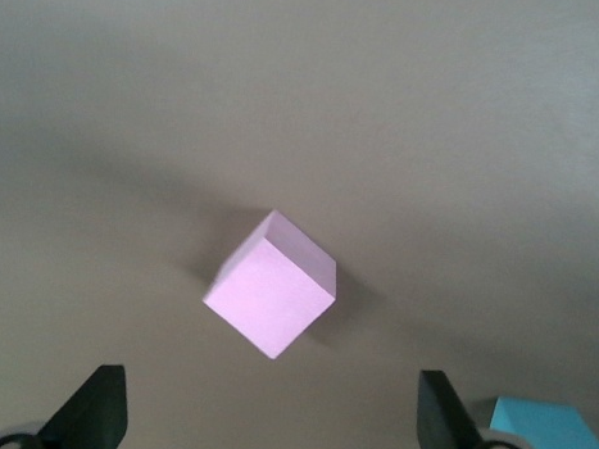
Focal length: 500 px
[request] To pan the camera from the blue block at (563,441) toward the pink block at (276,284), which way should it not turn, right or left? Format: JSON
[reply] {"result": "right"}
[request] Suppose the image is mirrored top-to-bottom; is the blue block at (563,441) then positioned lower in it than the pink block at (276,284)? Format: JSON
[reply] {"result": "no"}
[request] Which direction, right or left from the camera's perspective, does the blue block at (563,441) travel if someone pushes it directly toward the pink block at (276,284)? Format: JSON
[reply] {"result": "left"}
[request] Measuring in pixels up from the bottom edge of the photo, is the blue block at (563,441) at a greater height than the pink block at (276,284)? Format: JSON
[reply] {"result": "no"}
